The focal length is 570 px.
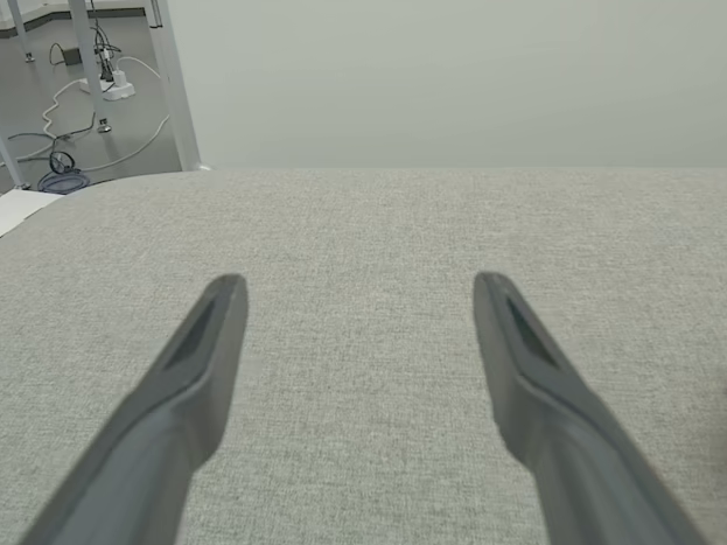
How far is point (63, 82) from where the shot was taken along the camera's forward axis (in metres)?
2.08

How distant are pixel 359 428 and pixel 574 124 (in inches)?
21.65

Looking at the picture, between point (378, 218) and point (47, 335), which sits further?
point (378, 218)

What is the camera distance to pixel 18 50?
8.173 ft

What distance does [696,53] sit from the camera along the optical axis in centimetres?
61.1

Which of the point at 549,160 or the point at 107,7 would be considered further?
the point at 107,7

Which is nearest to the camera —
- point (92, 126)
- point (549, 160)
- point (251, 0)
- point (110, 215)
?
point (110, 215)

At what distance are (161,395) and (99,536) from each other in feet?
0.07

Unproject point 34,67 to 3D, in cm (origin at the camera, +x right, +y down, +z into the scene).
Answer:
(-137.1, -86.1, 227.1)

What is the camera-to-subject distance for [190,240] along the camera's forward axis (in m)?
0.38

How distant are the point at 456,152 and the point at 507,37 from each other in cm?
14.5

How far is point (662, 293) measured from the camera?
0.998ft

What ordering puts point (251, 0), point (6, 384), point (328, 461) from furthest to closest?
point (251, 0) → point (6, 384) → point (328, 461)

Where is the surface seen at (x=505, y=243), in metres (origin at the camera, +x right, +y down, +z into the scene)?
(0.087, -0.018, 0.351)

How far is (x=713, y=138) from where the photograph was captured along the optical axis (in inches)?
26.08

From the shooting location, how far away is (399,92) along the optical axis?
675 mm

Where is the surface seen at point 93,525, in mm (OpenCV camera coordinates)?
(-29, 28, 61)

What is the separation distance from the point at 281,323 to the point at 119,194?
24.9cm

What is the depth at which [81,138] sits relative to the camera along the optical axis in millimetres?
1634

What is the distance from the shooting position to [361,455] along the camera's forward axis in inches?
9.30

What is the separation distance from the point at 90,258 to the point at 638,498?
14.98 inches

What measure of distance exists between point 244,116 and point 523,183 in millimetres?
419
